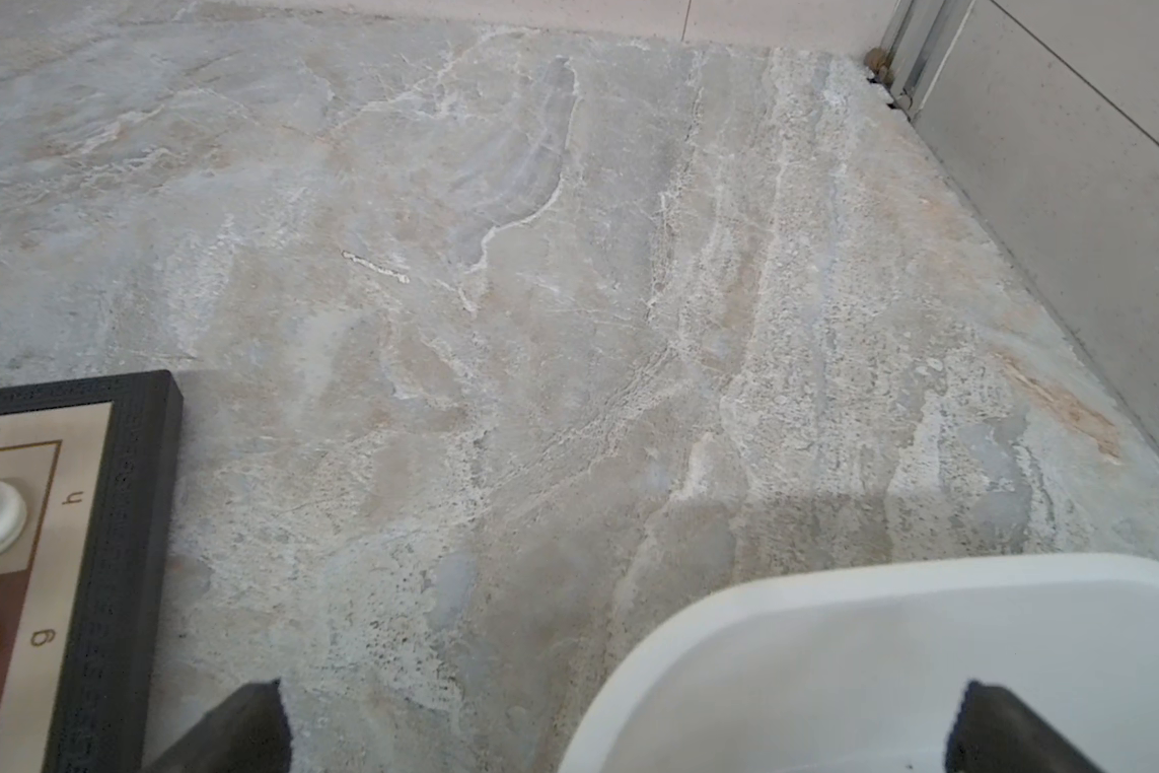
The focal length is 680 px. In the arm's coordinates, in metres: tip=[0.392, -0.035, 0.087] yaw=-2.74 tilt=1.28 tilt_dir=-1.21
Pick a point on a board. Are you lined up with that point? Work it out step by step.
Board: at (24, 748)
Spot straight below the gripper: (596, 754)
Offset right in the picture ≈ -0.104 m
Offset up in the picture ≈ 0.011 m
Picture right, in the arm's axes = (cos(yaw), sin(yaw)) = (cos(-2.74), sin(-2.74)) = (-0.920, -0.391)
Picture up, in the arm's axes = (-sin(yaw), cos(yaw)) = (0.391, -0.920)
Move = offset right × picture right + offset up × picture up = -0.104 × (-0.920, -0.391) + 0.011 × (0.391, -0.920) = (0.100, 0.031) m
New position = tip + move = (0.392, -0.035) + (0.100, 0.031) = (0.492, -0.004) m
Distance to move = √(0.100² + 0.031²) = 0.105 m
Lined up (within 0.02 m)? 0.105 ≥ 0.02, so no
